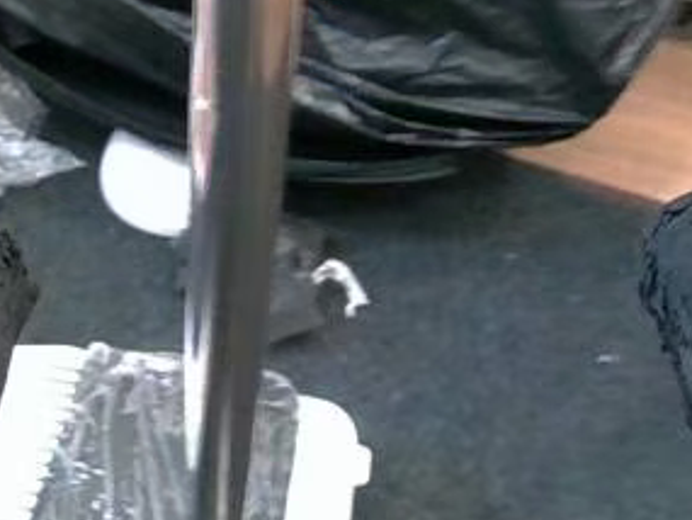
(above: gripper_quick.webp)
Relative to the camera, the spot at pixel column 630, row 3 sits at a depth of 46.3 centimetres.
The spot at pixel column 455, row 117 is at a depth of 50.2 centimetres.
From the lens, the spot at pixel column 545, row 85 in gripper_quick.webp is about 49.5 centimetres away.
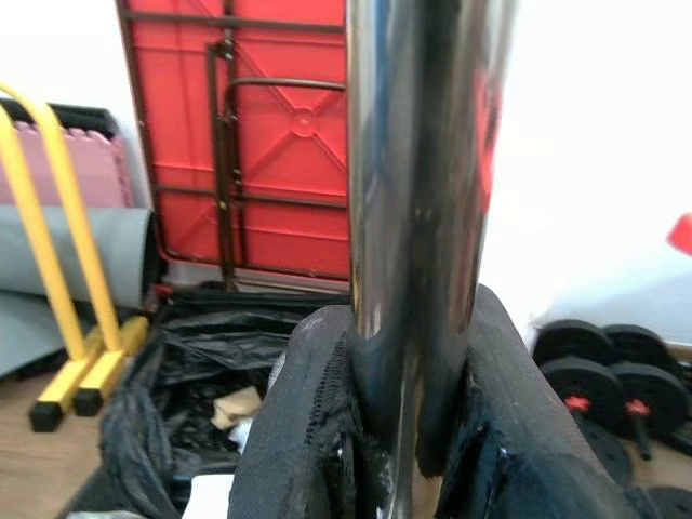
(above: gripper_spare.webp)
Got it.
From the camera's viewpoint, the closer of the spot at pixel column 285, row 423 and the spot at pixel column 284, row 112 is the spot at pixel column 285, row 423.
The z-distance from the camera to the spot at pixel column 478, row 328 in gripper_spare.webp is 7.5 centimetres.
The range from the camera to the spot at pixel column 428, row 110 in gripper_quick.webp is 49.8 centimetres.
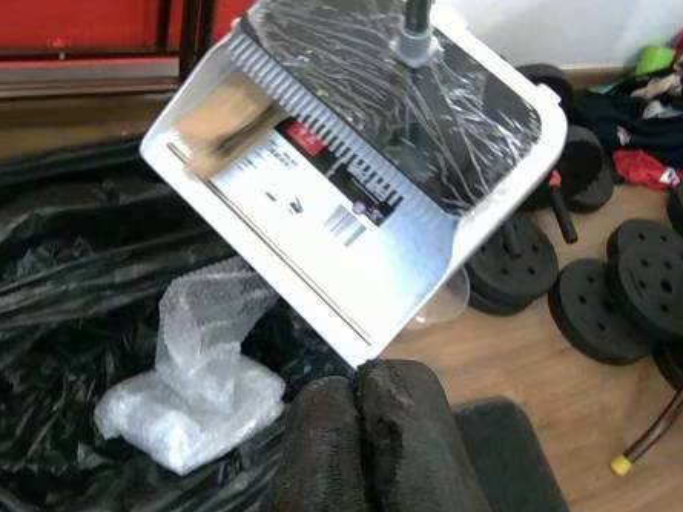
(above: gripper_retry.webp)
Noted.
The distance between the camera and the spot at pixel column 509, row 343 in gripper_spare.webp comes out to 7.2 centimetres.
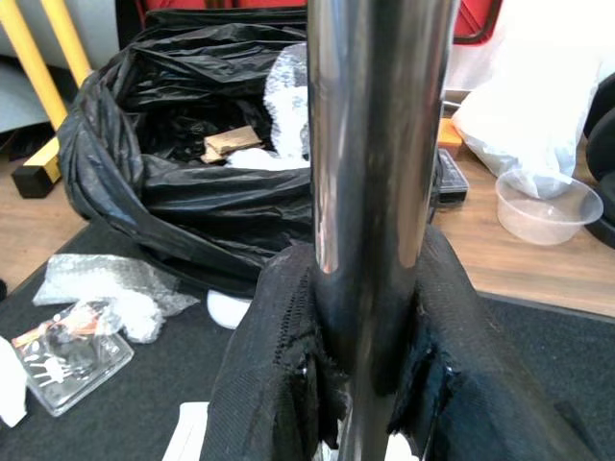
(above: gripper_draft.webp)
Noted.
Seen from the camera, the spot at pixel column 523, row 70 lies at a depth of 76.7 centimetres.
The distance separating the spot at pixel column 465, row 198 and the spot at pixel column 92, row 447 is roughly 69.2 centimetres.
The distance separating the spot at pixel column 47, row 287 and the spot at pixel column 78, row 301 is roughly 7.0 centimetres.
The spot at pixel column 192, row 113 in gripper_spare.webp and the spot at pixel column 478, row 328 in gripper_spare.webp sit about 114.1 centimetres from each other.
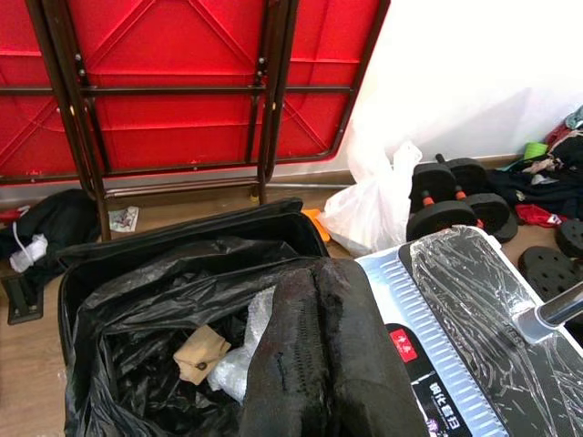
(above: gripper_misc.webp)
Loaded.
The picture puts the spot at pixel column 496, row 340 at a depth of 34.4 centimetres.
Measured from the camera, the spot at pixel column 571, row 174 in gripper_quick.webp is 61.0 centimetres away.
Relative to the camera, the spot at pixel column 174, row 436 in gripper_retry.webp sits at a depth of 61.5 centimetres.
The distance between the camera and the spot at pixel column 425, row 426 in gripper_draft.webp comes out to 6.2 centimetres.
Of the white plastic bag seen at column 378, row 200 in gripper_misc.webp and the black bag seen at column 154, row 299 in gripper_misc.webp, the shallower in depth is the black bag.
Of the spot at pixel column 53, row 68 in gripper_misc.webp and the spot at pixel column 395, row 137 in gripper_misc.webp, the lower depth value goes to the spot at pixel column 53, row 68 in gripper_misc.webp.
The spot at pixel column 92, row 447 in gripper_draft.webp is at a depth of 42.4 centimetres.
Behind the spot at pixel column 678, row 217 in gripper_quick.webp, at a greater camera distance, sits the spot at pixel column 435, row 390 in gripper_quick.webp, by 39.8 centimetres.
